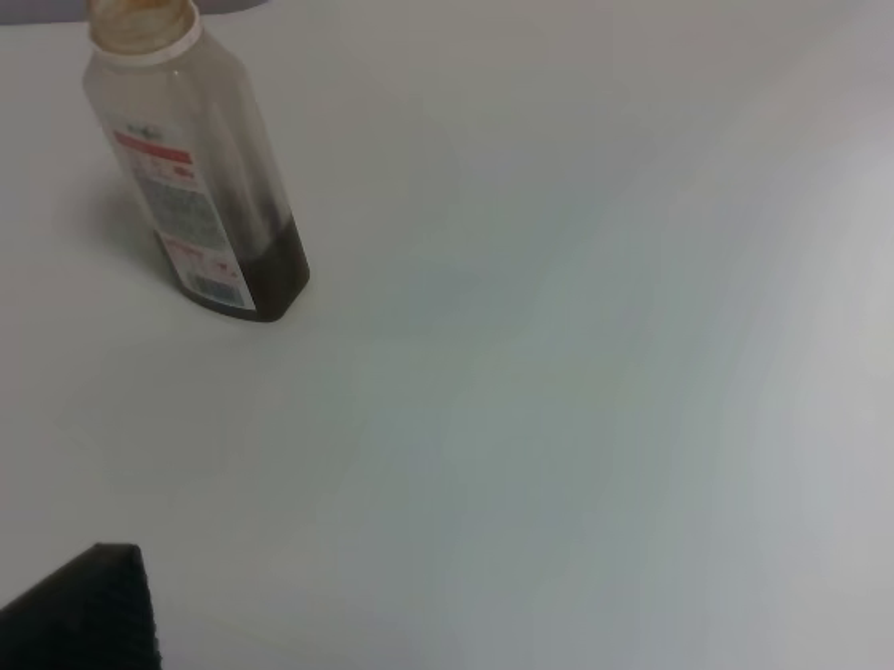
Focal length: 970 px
(1) Which way is the bottle, left or right of the gripper jaws? Tell me briefly.
Solution: Pretty sure it's left.
(2) vertical offset of the bottle from the tool axis in the gripper's frame? Tell me briefly.
Solution: 0.033 meters up in the tool frame.
